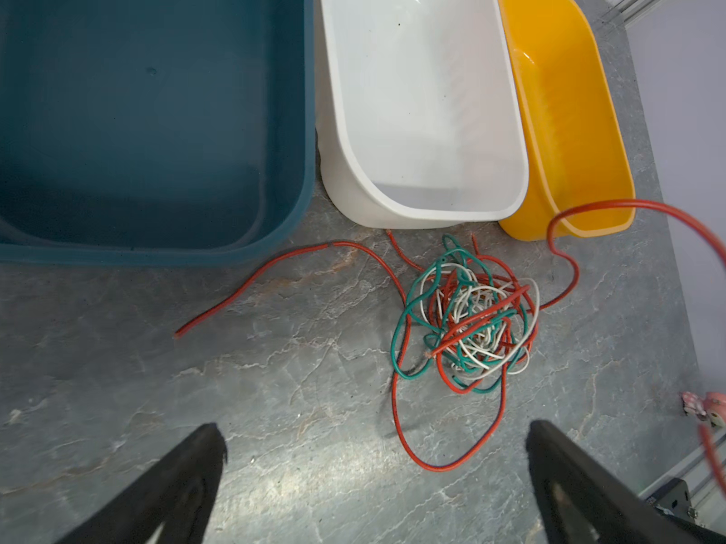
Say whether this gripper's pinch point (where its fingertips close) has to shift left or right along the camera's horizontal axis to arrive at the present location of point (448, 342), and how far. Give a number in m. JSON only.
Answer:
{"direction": "right", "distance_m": 0.057}

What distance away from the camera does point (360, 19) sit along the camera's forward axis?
0.866ft

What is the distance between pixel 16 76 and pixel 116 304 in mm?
118

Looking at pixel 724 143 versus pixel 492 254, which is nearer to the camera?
pixel 492 254

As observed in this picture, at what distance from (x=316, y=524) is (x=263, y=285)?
0.145 m

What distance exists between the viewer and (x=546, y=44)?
354mm

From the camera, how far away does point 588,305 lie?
0.364 m

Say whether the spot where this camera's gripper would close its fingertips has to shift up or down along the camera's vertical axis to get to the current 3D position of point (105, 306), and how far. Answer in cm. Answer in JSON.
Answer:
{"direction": "up", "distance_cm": 3.3}

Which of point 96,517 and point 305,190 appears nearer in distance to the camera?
point 96,517

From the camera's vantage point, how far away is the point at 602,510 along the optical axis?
2.56 inches

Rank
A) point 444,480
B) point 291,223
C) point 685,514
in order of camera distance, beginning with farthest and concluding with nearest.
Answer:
point 685,514 → point 444,480 → point 291,223

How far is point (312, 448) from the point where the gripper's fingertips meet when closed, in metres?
0.125

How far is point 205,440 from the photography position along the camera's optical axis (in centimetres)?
8.9

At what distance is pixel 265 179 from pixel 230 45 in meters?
0.091

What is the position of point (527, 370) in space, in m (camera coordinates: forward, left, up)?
(0.300, -0.162, -0.090)

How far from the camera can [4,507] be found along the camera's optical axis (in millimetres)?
139

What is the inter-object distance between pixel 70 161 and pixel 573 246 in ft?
1.508

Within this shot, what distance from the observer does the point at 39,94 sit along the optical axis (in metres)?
0.160

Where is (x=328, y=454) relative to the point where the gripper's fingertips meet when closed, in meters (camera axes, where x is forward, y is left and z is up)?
(0.109, 0.023, -0.063)

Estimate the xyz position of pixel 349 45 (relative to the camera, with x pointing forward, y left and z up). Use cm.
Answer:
(25.5, 1.1, 17.8)

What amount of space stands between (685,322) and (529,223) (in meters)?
0.439

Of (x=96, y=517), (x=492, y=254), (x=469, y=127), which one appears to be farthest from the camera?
(x=492, y=254)

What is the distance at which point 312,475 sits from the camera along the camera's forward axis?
0.198 m

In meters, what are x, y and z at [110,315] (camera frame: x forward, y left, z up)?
(0.165, 0.133, -0.022)

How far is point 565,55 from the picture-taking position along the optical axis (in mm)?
350

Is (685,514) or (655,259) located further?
(655,259)

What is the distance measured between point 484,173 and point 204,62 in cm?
22.3
